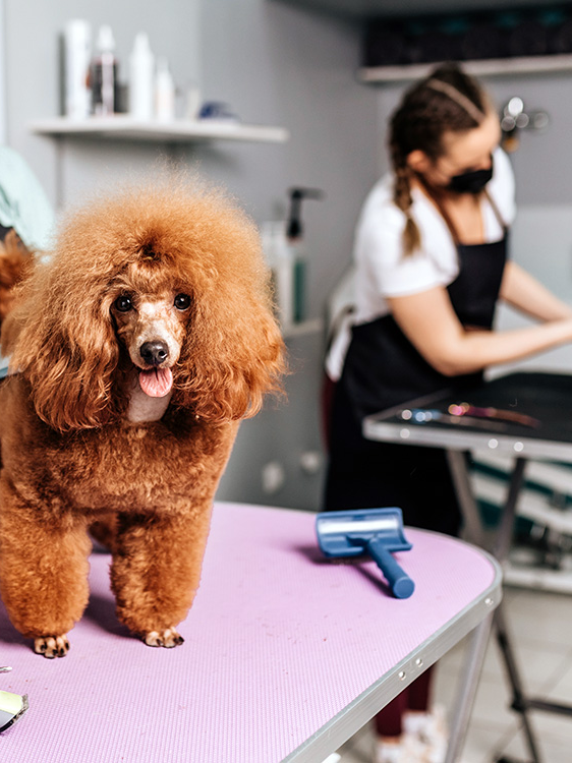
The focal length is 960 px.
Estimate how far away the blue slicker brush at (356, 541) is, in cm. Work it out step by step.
Opposite edges: (319, 546), (412, 546)
Physical span across the view: about 11.9 cm
Span in the image = 412 - 319 = 93 px
Distance = focal length * physical span / span in the image = 960 * 11.9 / 93 = 122.8 cm
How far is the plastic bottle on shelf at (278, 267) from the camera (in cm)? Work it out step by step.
Opposite edges: (265, 221), (289, 327)
Physical span across the view: about 33.2 cm
Span in the image = sqrt((289 - 265)^2 + (327 - 221)^2) = 109 px
Distance = focal length * physical span / span in the image = 960 * 33.2 / 109 = 292.4 cm
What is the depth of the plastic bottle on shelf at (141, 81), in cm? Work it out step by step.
Opposite edges: (142, 31), (141, 119)
Physical span across the view: about 20.4 cm
Span in the image = sqrt((142 - 141)^2 + (119 - 31)^2) = 88 px
Distance = focal length * physical span / span in the image = 960 * 20.4 / 88 = 222.5 cm
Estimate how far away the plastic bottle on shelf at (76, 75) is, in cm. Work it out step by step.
Opposite edges: (76, 19), (76, 120)
Physical span across the view: about 22.9 cm
Span in the image = 120 - 19 = 101 px
Distance = focal length * physical span / span in the image = 960 * 22.9 / 101 = 217.7 cm
